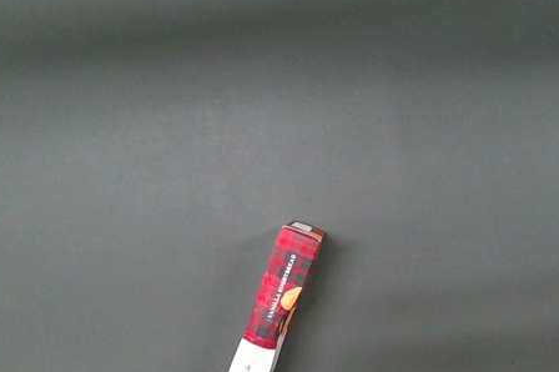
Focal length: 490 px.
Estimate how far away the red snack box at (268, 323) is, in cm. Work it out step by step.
Actual size ≈ 4.0 cm
Endpoints: (251, 316), (286, 330)
Apparent size = sqrt((286 - 251)^2 + (330 - 316)^2) = 38 px
Distance = focal length * actual size / apparent size = 490 * 4.0 / 38 = 51.6 cm
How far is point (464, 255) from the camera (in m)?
0.552
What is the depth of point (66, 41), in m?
0.547
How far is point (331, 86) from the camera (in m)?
0.539
